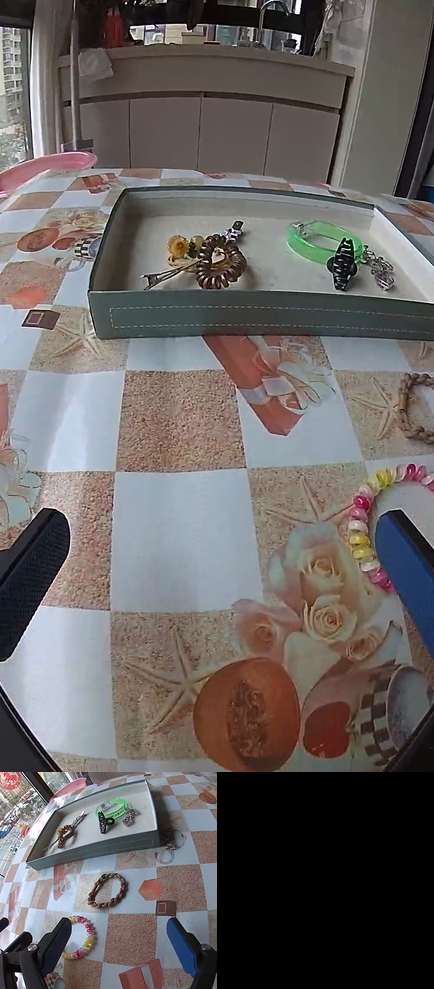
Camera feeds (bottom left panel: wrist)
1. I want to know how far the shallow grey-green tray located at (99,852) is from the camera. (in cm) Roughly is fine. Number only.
23
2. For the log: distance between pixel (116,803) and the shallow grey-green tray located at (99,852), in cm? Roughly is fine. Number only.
16
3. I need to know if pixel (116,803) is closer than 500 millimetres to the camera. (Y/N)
Y
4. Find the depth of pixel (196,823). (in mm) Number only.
188
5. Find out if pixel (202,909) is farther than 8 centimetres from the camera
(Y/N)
Y
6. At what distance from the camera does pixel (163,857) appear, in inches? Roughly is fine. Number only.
7
